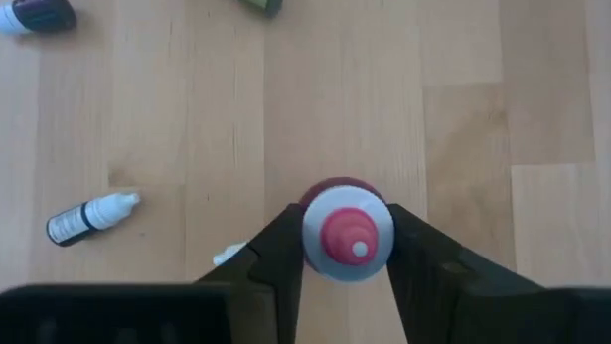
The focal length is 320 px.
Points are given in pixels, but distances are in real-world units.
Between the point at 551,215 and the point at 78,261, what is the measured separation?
0.27 metres

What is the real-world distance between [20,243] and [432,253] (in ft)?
0.76

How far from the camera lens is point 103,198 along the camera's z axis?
0.589ft

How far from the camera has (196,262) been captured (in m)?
0.18

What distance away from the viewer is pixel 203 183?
188mm

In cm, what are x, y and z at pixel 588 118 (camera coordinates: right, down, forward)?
(16.1, -3.0, 18.0)

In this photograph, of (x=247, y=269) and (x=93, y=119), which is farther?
(x=93, y=119)

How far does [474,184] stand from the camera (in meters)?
0.18

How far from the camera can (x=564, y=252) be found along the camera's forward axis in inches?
6.91

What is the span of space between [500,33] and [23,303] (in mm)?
230

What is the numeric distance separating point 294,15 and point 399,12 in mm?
63

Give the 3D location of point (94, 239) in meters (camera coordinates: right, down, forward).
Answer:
(-0.123, 0.039, 0.188)

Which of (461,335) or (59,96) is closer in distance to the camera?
(461,335)

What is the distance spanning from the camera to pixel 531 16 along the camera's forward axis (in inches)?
7.34

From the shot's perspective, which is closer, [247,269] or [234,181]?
[247,269]

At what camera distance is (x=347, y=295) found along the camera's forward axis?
0.18 metres

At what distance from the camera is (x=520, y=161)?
18.0 centimetres

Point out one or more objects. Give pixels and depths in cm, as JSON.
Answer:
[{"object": "red bottle", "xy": [345, 231], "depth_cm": 8.4}]
